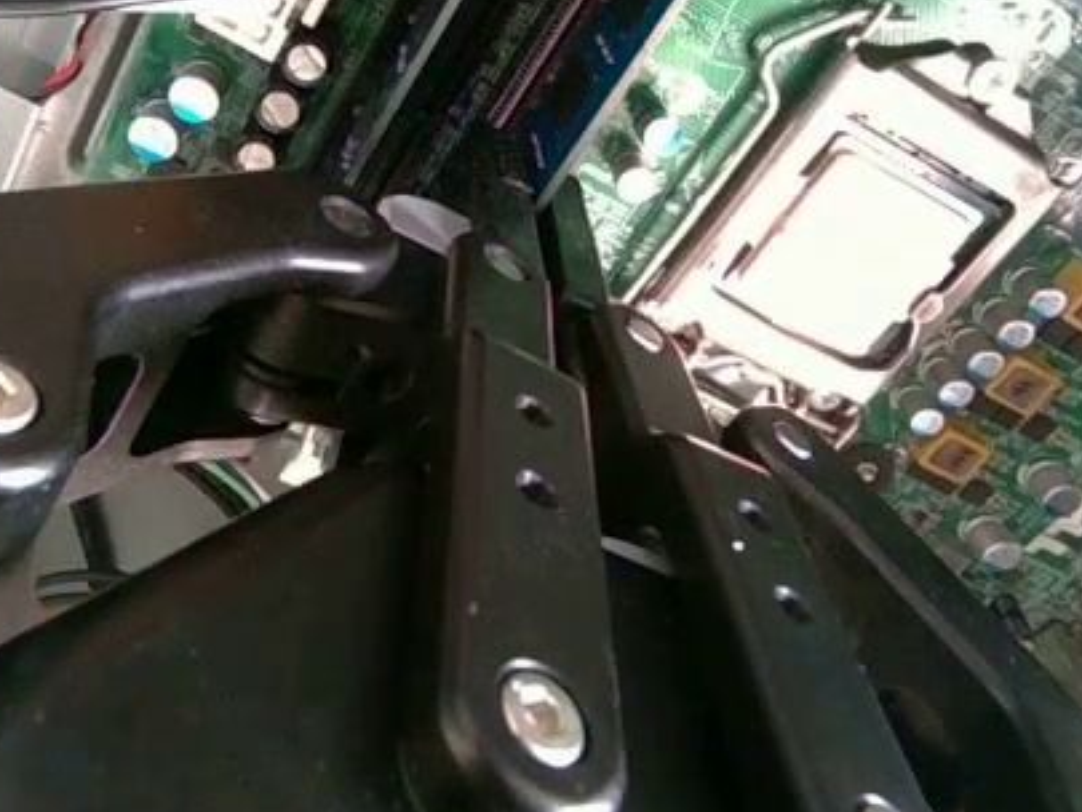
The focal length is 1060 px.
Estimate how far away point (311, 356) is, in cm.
11.2
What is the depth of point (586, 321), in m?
0.131
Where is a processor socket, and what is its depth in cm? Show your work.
Position in the image: (890, 198)
Opposite edges: (747, 359), (971, 105)
Apparent size = sqrt((971 - 747)^2 + (359 - 105)^2) = 339 px
Real size ≈ 5.5 cm
Depth = focal length * real size / apparent size = 1060 * 5.5 / 339 = 17.2 cm
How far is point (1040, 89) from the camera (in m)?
0.167
